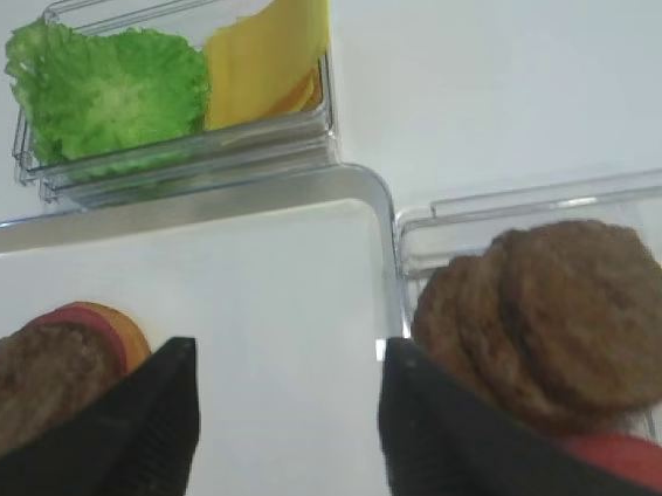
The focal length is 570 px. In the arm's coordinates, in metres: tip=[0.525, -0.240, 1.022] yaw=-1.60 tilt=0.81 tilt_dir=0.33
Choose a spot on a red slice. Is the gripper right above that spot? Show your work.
Red slice: at (629, 457)
Going straight down, the gripper lands at: (417, 440)
Gap right in the image ≈ 0.092 m
Gap up in the image ≈ -0.009 m
Image right, in the arm's axes = (cos(yaw), sin(yaw)) = (cos(-1.60), sin(-1.60)) = (-0.029, -1.000)
Image up, in the arm's axes = (-sin(yaw), cos(yaw)) = (1.000, -0.029)
Move = gap right * image right + gap up * image up = 0.092 * (-0.029, -1.000) + (-0.009) * (1.000, -0.029) = (-0.012, -0.092) m
Goal = tip + move = (0.525, -0.240) + (-0.012, -0.092) = (0.513, -0.332) m
Distance to move = sqrt((-0.012)^2 + (-0.092)^2) = 0.093 m
Lined up (within 0.02 m)? 0.093 >= 0.02, so no
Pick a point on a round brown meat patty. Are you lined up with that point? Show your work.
Round brown meat patty: at (45, 372)
Going straight down, the gripper lands at: (417, 440)
Gap right in the image ≈ -0.197 m
Gap up in the image ≈ 0.036 m
Image right, in the arm's axes = (cos(yaw), sin(yaw)) = (cos(-1.60), sin(-1.60)) = (-0.029, -1.000)
Image up, in the arm's axes = (-sin(yaw), cos(yaw)) = (1.000, -0.029)
Move = gap right * image right + gap up * image up = -0.197 * (-0.029, -1.000) + 0.036 * (1.000, -0.029) = (0.042, 0.196) m
Goal = tip + move = (0.525, -0.240) + (0.042, 0.196) = (0.567, -0.044) m
Distance to move = sqrt(0.042^2 + 0.196^2) = 0.200 m
Lined up (within 0.02 m)? 0.200 >= 0.02, so no
